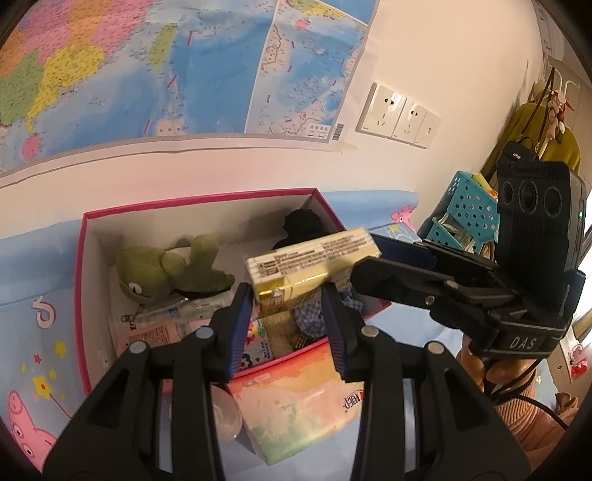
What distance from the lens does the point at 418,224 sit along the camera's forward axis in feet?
2.550

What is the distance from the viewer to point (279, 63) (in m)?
0.203

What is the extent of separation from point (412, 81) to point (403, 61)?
5.0cm

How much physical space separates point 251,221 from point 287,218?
49 millimetres

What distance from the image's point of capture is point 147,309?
20.7 centimetres

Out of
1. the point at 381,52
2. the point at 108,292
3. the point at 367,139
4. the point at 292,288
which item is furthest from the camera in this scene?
the point at 367,139

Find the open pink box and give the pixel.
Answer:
[80,296]

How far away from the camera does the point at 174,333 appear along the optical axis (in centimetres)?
18.8

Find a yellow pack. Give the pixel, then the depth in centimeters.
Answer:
[311, 265], 11.3 centimeters

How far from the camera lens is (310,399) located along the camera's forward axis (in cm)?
15.8

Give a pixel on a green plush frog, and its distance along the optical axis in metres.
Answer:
(163, 268), 0.202 metres

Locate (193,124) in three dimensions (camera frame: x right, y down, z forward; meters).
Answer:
(-0.103, -0.120, 0.216)

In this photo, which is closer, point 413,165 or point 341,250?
point 341,250

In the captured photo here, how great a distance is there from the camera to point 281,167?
1.049 ft

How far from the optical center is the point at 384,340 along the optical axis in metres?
0.071

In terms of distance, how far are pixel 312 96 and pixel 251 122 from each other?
0.086 metres

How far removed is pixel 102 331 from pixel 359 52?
1.429 feet

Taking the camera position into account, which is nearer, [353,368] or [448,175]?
[353,368]

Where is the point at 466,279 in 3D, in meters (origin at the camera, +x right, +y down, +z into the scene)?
(0.132, 0.034, 0.127)

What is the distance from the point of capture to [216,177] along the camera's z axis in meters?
0.284
